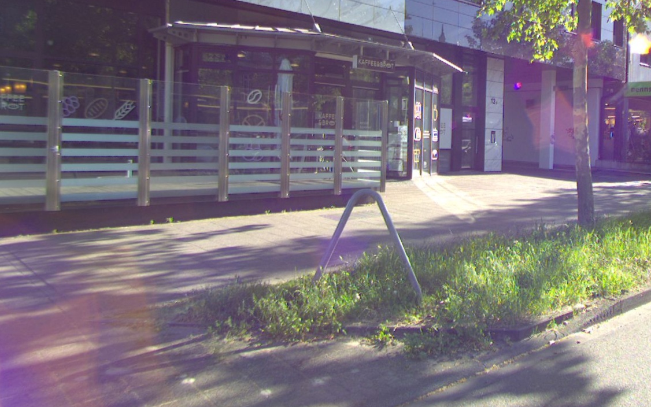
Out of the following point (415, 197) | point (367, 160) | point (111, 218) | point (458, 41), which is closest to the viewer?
point (111, 218)

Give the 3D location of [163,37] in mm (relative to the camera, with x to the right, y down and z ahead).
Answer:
(-3728, -3725, 13689)

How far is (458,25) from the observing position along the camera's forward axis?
58.1 ft

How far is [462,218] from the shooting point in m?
9.75

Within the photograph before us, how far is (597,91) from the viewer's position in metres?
25.8

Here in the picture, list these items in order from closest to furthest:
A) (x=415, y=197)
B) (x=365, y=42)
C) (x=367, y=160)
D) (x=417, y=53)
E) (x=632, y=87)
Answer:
(x=367, y=160) → (x=415, y=197) → (x=365, y=42) → (x=417, y=53) → (x=632, y=87)

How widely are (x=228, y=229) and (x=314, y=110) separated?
8.46 m

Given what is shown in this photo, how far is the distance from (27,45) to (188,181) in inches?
195

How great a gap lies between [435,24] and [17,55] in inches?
428

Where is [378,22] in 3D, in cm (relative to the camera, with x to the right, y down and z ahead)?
(150, -490, 1580)

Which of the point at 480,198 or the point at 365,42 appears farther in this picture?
the point at 365,42

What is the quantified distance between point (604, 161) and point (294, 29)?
1908cm

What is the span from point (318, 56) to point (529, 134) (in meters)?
18.1

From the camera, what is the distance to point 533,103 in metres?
28.7

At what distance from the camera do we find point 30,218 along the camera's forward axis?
27.4 feet

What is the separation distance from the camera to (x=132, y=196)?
9.04m

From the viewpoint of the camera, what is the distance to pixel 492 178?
1721 cm

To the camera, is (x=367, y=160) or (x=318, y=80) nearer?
(x=367, y=160)

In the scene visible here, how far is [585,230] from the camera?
6.65 metres

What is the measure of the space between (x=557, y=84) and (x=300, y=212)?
1749 centimetres

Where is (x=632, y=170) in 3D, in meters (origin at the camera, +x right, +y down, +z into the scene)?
(13.55, -1.30, 23.82)

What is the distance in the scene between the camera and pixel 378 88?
15806 millimetres

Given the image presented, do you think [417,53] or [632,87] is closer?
[417,53]
